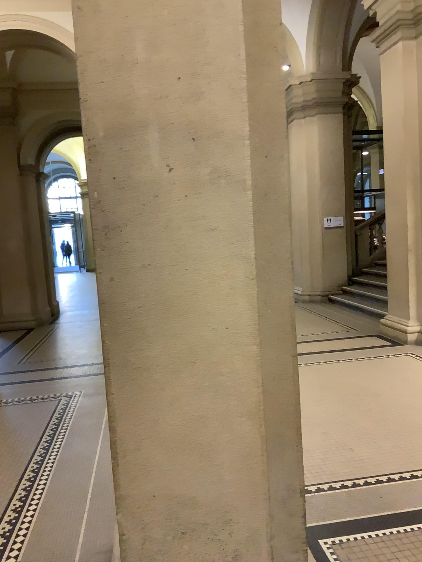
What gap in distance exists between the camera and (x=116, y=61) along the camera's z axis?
4.86 feet

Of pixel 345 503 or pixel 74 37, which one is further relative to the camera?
pixel 345 503

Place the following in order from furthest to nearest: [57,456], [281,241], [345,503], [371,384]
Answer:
[371,384], [57,456], [345,503], [281,241]

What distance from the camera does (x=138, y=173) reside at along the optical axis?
59.8 inches

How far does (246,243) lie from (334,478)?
2.07m

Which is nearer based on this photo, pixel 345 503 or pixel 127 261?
pixel 127 261

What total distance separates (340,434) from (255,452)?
2.19m

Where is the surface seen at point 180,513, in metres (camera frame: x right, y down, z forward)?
(-0.10, 0.83, 1.63)

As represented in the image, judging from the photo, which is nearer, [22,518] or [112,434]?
[112,434]

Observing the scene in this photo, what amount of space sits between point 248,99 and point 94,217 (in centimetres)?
69

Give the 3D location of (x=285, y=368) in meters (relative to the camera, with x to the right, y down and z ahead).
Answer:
(0.29, 0.37, 1.82)

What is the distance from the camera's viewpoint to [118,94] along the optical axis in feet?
4.89

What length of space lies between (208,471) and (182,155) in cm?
108

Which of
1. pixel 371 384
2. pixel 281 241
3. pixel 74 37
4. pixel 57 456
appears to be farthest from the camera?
pixel 371 384

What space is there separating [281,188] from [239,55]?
0.48 metres

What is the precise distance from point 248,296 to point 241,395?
1.14 feet

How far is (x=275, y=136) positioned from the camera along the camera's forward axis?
174 cm

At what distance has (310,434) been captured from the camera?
3650mm

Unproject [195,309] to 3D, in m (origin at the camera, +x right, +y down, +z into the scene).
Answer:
(-0.05, 0.12, 1.58)

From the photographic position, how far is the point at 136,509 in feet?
5.28

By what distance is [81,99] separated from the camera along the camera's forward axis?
1.48m

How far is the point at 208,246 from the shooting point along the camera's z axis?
157 centimetres

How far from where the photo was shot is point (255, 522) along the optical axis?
1.67 meters
